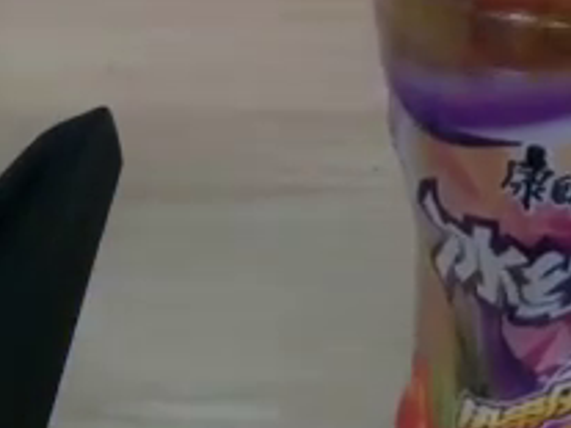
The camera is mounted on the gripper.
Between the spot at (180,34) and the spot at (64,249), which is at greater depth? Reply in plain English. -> The spot at (180,34).
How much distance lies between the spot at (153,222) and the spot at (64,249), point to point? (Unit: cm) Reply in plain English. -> Just about 24.5 centimetres.
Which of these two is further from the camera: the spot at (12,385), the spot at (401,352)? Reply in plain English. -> The spot at (401,352) is the farther one.
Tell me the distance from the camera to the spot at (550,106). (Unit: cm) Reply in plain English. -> Approximately 11.7 centimetres.
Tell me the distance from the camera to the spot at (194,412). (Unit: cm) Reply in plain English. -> 28.6 centimetres, roughly.
